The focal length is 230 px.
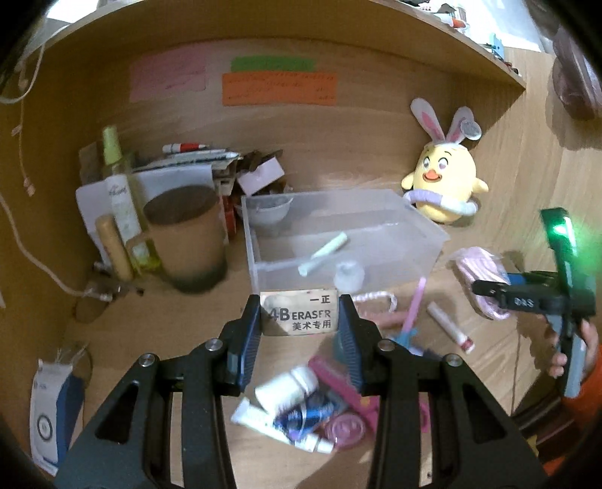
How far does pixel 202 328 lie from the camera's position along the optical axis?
0.231 m

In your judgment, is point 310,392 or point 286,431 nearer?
point 286,431

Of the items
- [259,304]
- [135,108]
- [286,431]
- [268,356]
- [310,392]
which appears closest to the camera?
[259,304]

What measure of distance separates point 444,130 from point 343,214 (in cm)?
37.9

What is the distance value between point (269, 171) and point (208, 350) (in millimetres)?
326

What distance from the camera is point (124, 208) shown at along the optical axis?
219mm

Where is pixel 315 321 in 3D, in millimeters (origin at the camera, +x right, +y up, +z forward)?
(7, -39, 111)

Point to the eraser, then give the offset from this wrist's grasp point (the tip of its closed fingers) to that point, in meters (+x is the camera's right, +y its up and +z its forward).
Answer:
(299, 311), offset (0.000, 0.001, -0.020)

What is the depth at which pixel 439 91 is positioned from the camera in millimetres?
391

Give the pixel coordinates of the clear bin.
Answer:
(423, 240)

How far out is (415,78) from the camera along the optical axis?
14.52 inches

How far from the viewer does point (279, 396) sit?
152 mm

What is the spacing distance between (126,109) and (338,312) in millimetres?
465

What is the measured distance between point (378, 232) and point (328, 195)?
0.122 metres

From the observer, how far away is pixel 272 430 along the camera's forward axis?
0.137m

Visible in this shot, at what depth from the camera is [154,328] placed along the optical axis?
220 mm

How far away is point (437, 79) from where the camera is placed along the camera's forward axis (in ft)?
1.225

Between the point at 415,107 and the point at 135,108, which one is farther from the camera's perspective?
the point at 415,107

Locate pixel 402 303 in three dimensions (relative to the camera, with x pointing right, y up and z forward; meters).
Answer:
(0.130, -0.077, 0.269)
